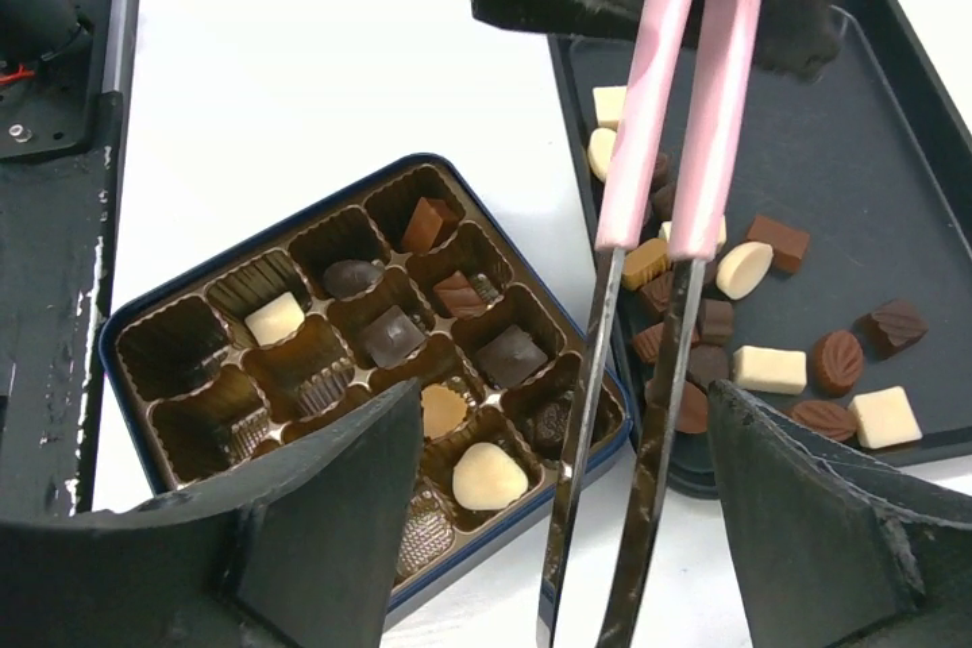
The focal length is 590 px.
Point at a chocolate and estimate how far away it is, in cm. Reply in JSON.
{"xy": [893, 327], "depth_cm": 30.9}
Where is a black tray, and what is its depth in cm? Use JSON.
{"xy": [860, 168], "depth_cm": 36.9}
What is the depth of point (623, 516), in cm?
28.6
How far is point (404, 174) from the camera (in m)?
0.30
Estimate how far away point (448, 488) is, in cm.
26.7
